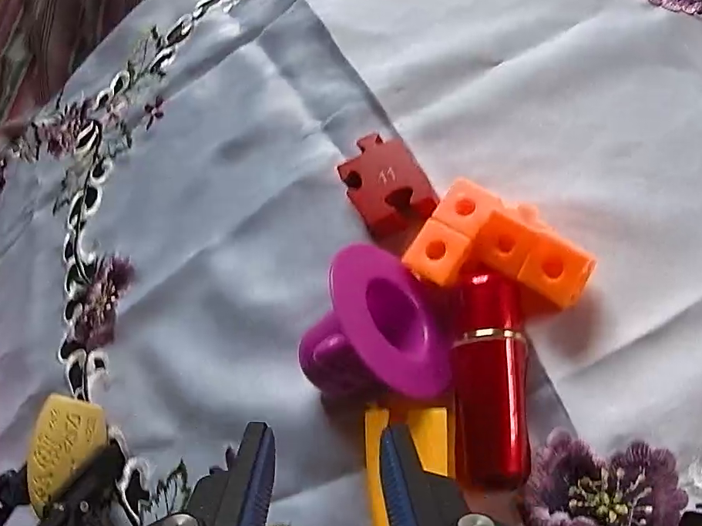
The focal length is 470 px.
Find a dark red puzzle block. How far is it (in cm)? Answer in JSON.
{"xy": [389, 189], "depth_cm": 18.8}
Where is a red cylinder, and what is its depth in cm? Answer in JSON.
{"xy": [488, 353], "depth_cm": 14.2}
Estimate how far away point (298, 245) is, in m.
0.217
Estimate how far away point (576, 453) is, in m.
0.137
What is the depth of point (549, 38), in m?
0.191
